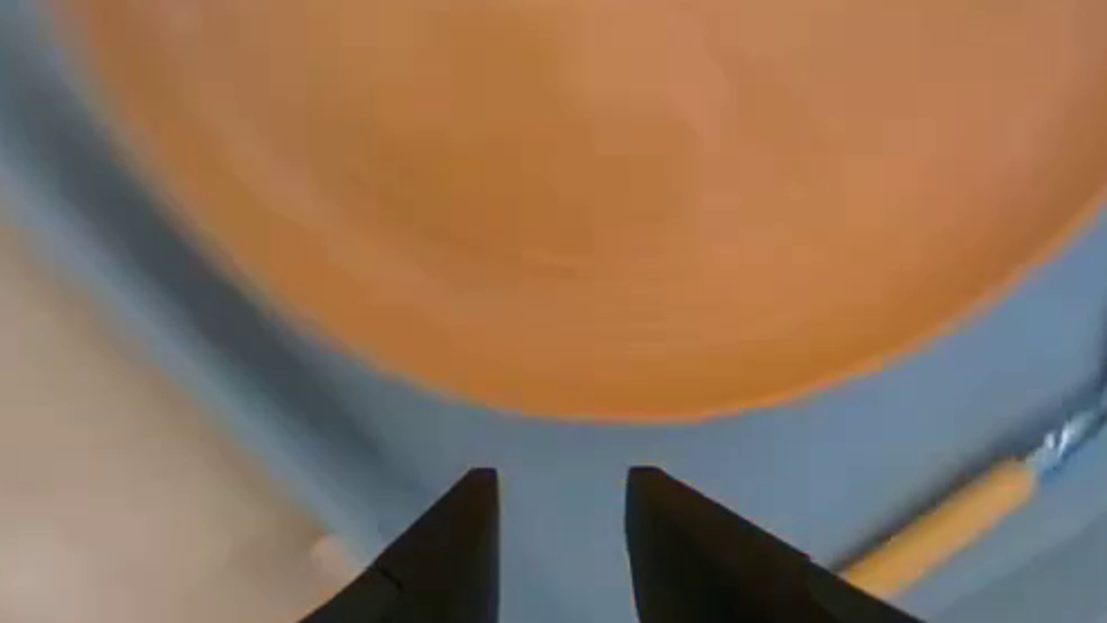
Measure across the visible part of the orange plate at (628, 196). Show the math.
True size ~ 24.7 cm
Opposite edges: (165, 197), (1105, 197)
Apparent size = 1105 - 165 = 940 px
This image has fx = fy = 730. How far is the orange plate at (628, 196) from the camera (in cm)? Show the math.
Depth = focal length * true size / apparent size = 730 * 24.7 / 940 = 19.2 cm
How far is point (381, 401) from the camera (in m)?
0.208
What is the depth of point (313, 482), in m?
0.217
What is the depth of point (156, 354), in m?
0.201
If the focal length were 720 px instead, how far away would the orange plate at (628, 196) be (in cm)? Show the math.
Depth = focal length * true size / apparent size = 720 * 24.7 / 940 = 18.9 cm
